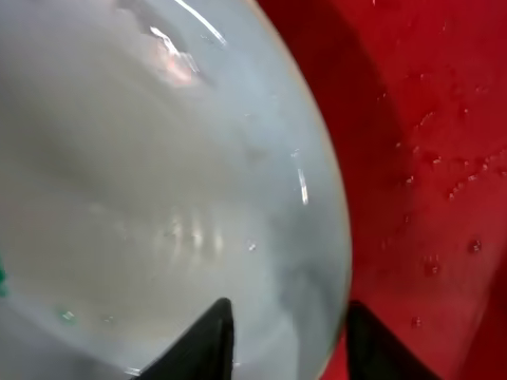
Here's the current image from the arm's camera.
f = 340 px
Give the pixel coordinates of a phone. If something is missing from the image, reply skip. skip
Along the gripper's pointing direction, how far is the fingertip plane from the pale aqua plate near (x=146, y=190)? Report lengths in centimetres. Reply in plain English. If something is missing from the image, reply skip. Along the gripper's pointing direction, the pale aqua plate near (x=146, y=190) lies ahead of the fingertips by 2.9cm.
